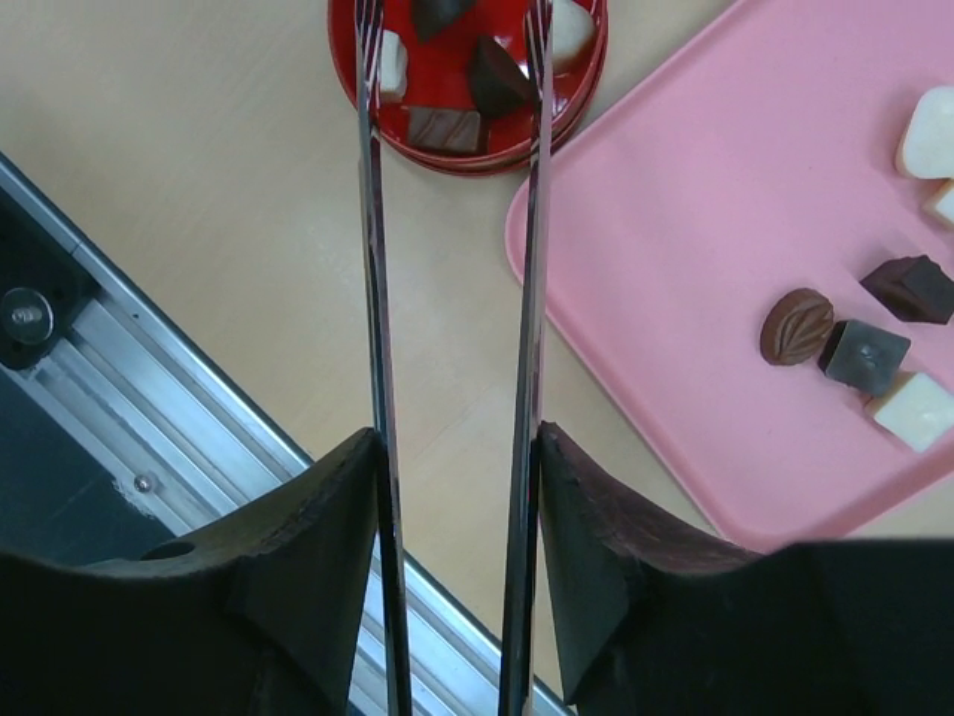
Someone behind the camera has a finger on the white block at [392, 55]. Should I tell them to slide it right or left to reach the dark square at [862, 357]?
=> right
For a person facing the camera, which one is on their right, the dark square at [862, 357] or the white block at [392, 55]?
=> the white block
